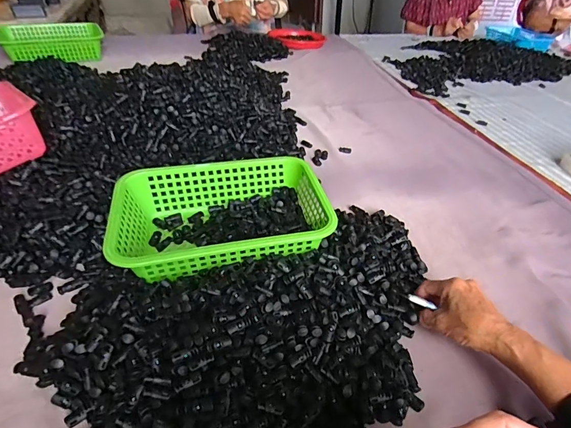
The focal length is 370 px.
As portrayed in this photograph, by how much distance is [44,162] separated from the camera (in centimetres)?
70.7

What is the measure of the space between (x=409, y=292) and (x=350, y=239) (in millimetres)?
126

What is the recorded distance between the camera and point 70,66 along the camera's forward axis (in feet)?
4.116

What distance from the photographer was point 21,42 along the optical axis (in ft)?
4.496

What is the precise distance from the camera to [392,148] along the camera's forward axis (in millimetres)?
892

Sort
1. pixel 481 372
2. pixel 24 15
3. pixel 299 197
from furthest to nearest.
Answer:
pixel 24 15 > pixel 299 197 > pixel 481 372

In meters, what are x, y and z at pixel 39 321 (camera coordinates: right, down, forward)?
(-0.296, 0.133, 0.486)

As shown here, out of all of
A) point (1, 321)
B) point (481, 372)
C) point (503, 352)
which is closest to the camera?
point (503, 352)

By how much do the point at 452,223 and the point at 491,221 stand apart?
0.075m

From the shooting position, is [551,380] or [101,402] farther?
[101,402]

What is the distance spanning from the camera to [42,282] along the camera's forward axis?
0.540 metres

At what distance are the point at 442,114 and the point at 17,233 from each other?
104.4cm

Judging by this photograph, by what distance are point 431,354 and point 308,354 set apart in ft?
0.523

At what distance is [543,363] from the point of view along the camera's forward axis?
12.77 inches

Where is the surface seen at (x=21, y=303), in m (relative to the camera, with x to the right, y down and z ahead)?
(-0.334, 0.116, 0.514)

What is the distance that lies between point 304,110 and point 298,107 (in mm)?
29

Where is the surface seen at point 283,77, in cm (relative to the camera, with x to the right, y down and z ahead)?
(0.2, -47.5, 136.4)

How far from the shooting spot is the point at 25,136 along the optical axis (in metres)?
0.657

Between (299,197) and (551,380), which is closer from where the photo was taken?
(551,380)

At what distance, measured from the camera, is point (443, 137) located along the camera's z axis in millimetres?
944

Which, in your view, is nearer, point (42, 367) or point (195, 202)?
point (42, 367)

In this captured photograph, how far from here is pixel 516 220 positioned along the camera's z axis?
0.652 meters

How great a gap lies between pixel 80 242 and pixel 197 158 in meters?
0.231
